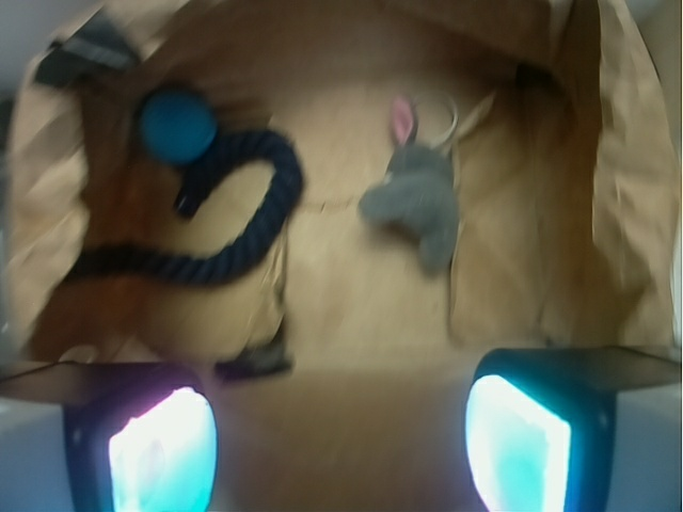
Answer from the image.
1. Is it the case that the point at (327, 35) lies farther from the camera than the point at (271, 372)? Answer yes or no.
No.
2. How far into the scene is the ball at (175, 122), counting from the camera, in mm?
193
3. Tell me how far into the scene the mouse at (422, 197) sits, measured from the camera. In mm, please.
172
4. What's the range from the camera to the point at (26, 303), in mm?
117
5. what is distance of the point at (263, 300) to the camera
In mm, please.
218
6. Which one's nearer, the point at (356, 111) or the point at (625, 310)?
point at (625, 310)
